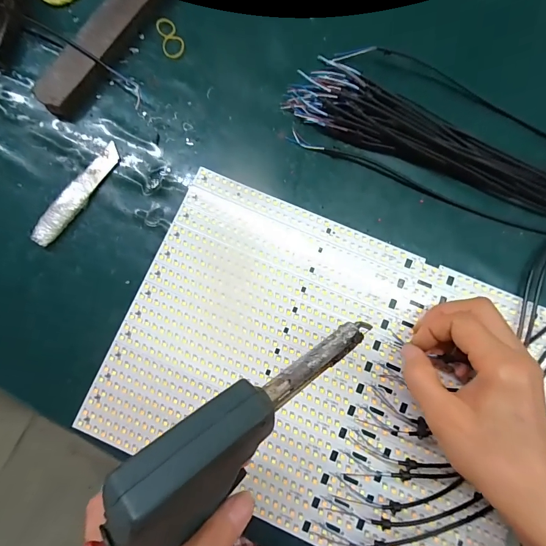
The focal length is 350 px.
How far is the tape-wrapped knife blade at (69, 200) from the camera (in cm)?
30.4
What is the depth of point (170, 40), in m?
0.322
